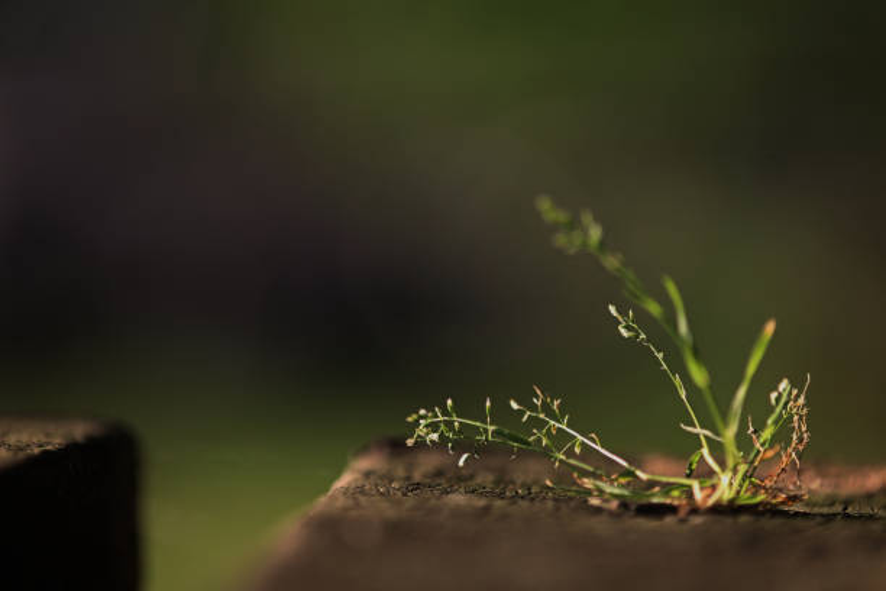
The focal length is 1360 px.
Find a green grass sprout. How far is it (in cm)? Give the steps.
Pixel: (624, 474)
Endpoints: (419, 410), (804, 448)
Span in pixels = sqrt((804 - 419)^2 + (448 - 410)^2) = 387 px
Actual span ≈ 9.6 cm
Distance = focal length * actual span / span in pixels = 1360 * 9.6 / 387 = 33.7 cm
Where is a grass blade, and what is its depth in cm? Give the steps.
Pixel: (749, 375)
Endpoints: (728, 433), (770, 319)
Span in pixels = sqrt((770 - 728)^2 + (433 - 319)^2) = 121 px
Actual span ≈ 2.9 cm
Distance = focal length * actual span / span in pixels = 1360 * 2.9 / 121 = 32.6 cm
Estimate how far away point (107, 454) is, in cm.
39.1
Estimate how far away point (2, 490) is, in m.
0.32
